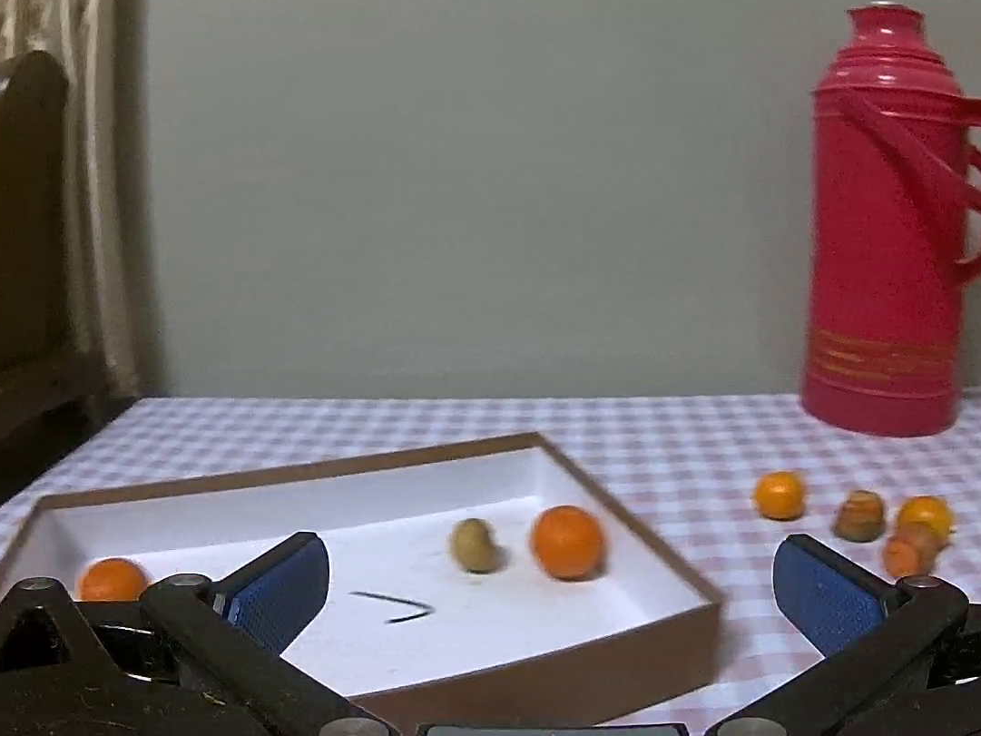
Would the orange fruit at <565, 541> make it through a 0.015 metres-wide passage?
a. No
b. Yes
a.
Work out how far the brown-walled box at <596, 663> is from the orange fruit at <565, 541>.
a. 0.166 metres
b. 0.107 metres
b.
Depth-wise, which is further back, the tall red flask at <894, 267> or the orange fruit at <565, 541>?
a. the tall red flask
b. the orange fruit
a.
